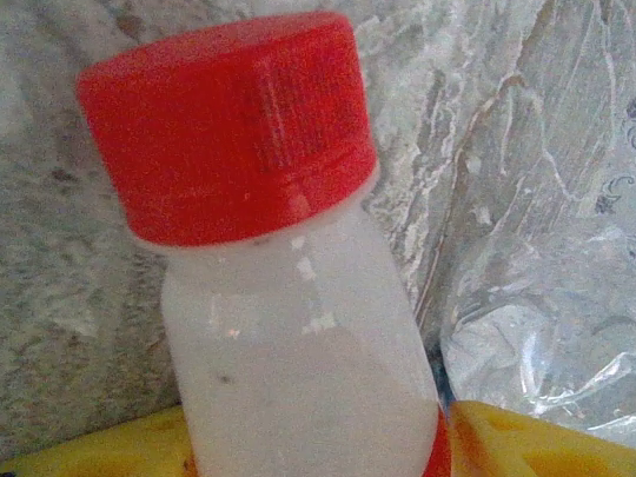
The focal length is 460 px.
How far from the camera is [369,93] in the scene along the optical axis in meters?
0.089

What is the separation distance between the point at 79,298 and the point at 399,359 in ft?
0.156

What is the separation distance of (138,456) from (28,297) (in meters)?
0.028

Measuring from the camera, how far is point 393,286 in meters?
0.071

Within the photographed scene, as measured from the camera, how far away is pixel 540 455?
6.8 centimetres

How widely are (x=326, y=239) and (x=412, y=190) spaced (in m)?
0.057

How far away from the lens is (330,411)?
0.062 meters

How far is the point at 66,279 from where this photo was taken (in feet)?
0.209

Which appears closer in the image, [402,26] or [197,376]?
[197,376]

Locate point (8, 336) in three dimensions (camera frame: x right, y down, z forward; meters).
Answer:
(-0.041, 0.013, 0.061)

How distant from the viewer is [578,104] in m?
0.160

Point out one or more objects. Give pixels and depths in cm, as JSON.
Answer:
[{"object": "red-cap bottle", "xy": [293, 358], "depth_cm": 6.0}]

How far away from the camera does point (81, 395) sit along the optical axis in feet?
0.236

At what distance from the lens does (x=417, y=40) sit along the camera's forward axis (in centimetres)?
9.2

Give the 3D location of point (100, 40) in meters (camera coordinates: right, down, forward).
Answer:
(-0.026, -0.023, 0.055)

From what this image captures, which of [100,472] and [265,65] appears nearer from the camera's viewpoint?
[265,65]

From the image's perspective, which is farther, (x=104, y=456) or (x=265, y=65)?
(x=104, y=456)

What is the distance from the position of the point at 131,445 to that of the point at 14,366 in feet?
0.069
